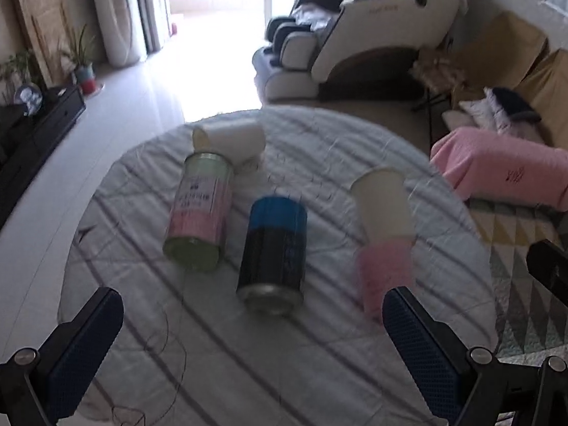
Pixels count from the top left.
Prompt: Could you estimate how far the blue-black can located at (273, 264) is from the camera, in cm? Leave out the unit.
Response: 28.1

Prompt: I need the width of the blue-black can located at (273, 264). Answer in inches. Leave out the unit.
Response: 2.4

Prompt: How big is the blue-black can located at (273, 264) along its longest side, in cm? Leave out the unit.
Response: 12.1

